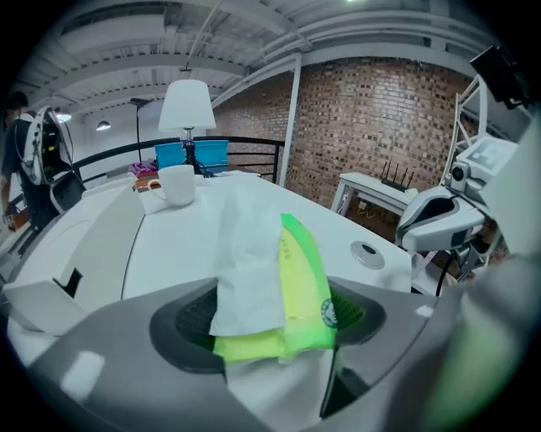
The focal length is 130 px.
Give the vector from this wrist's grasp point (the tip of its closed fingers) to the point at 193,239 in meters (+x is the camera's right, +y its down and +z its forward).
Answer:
(-0.127, -0.015, 0.070)

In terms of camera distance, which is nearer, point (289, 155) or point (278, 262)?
point (278, 262)

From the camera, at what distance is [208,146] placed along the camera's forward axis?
0.63 meters

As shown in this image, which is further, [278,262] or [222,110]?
[222,110]

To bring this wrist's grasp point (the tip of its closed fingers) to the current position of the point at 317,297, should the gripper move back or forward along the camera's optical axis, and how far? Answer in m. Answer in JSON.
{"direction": "back", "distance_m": 0.035}

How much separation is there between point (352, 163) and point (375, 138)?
1.384 feet

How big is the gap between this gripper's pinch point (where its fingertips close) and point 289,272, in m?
0.02

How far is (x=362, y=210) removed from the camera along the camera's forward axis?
1487 mm

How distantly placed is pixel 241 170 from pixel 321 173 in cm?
155.0

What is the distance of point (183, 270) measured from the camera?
132 mm

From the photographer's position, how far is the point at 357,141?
4.262ft

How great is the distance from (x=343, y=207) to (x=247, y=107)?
128.26 inches

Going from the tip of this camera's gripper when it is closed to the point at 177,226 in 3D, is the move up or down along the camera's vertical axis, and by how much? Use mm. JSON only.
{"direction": "up", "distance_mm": 32}

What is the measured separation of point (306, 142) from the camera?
6.041 ft

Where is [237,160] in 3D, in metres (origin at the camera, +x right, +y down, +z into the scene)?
(-0.874, -1.431, 3.169)

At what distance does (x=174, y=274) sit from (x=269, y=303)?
126 mm

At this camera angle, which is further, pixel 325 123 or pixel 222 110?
pixel 222 110

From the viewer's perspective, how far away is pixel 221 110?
3.65m

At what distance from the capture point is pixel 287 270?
92mm

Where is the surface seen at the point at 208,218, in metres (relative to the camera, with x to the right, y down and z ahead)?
(-0.120, 0.007, 0.234)

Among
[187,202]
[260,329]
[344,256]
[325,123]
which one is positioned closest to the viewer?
[260,329]

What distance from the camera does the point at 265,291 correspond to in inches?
3.10

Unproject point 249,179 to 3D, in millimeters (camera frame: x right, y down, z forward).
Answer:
(-80, -139, 486)

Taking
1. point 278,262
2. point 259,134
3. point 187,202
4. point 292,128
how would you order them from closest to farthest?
point 278,262
point 187,202
point 292,128
point 259,134

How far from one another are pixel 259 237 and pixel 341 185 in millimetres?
1077

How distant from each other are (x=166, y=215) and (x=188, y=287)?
21.9 cm

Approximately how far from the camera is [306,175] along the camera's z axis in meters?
2.03
